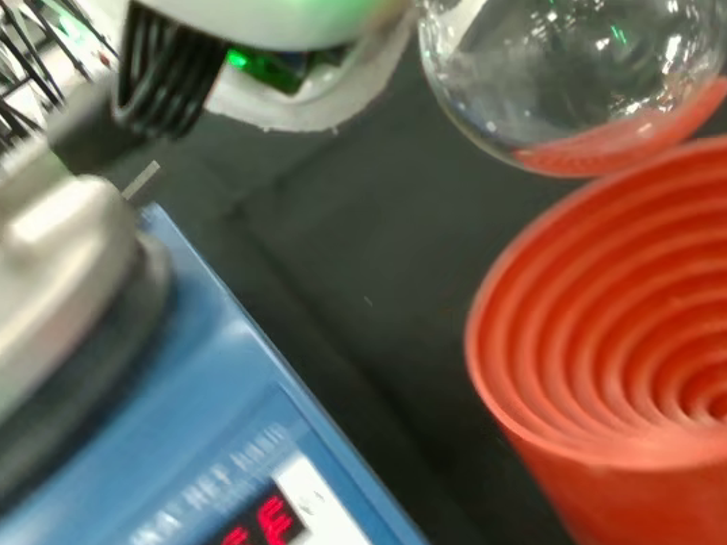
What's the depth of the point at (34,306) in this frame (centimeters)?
22.1 centimeters.
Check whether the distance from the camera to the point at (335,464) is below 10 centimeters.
No.
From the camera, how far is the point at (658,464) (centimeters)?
13.8 centimeters.
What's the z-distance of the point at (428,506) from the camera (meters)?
0.222 meters.
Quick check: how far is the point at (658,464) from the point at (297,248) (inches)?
10.2 inches.
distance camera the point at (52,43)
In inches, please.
173.0 inches.
